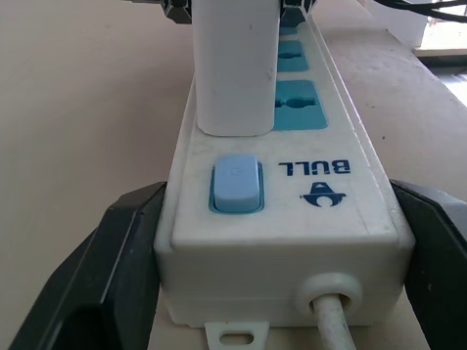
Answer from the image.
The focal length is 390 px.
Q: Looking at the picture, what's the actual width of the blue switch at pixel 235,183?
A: 0.012 metres
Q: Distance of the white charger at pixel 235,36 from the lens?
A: 0.094 metres
